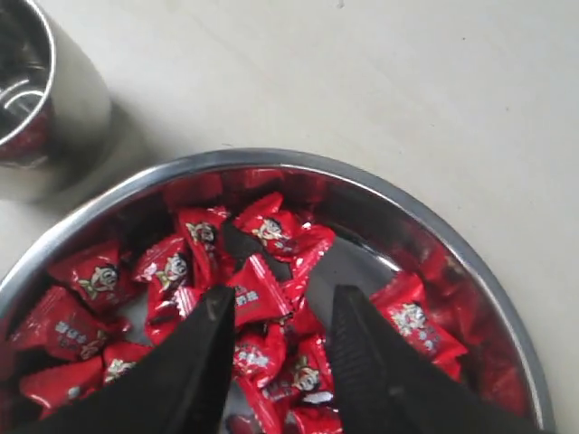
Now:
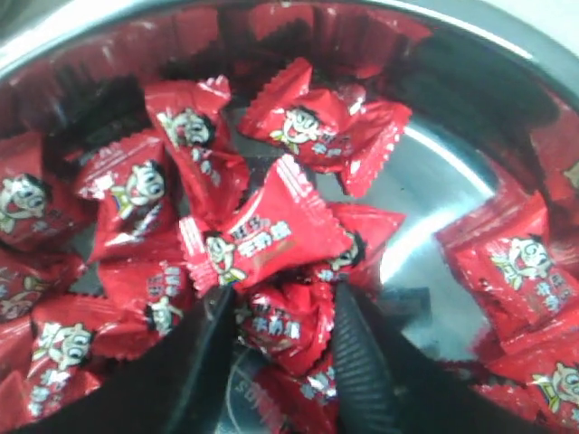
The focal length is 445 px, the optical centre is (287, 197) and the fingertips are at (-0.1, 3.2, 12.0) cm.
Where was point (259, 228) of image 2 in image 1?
[240, 293]
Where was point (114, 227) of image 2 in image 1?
[159, 296]
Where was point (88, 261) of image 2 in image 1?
[132, 322]
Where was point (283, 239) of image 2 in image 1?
[253, 301]
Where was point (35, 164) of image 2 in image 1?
[114, 258]
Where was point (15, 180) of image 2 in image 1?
[102, 267]
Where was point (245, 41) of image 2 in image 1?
[238, 185]
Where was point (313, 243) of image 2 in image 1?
[271, 305]
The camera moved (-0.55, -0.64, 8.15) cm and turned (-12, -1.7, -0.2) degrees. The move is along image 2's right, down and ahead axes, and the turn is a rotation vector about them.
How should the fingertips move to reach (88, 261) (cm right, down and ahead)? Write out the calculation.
Match in image 1: (132, 322)
Lens distortion: small
With the camera's turn undone = (132, 322) rotated by (12, 1.7, 0.2) degrees = (152, 224)
Shift in x = 152 - 88 = 64 px
Pixels from centre = 152 - 287 = -135 px
Depth = (focal length × move right - pixels from centre × move ahead) / shift = (445 × (-0.55) - (-135) × 8.15) / 64 = (-244.75 - (-1100.25)) / 64 = 855.5 / 64 = 13.4 cm
Right of the camera = (x - centre x) × depth / focal length = (88 - 287) × 13.4 / 445 = -6.0 cm
Down from the camera = (y - centre y) × depth / focal length = (261 - 197) × 13.4 / 445 = 1.9 cm
Offset = (right, down, depth) - fingertips = (-6.0, 1.9, 13.4) - (-0.1, 3.2, 12.0) = (-5.9, -1.3, 1.4) cm
Between the fingers? no
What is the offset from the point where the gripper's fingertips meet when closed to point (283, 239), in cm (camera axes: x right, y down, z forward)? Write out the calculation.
Match in image 1: (253, 301)
Lens distortion: small
With the camera's turn undone = (253, 301) rotated by (12, 1.7, 0.2) degrees = (267, 206)
Shift in y = 206 - 239 = -33 px
Pixels from centre = 206 - 197 = 9 px
Depth = (focal length × move down - pixels from centre × move ahead) / shift = (445 × (-0.64) - 9 × 8.15) / (-33) = (-284.8 - 73.35) / (-33) = -358.15 / (-33) = 10.9 cm
Right of the camera = (x - centre x) × depth / focal length = (283 - 287) × 10.9 / 445 = -0.1 cm
Down from the camera = (y - centre y) × depth / focal length = (239 - 197) × 10.9 / 445 = 1.0 cm
Offset = (right, down, depth) - fingertips = (-0.1, 1.0, 10.9) - (-0.1, 3.2, 12.0) = (0.0, -2.2, -1.1) cm
Between the fingers? no
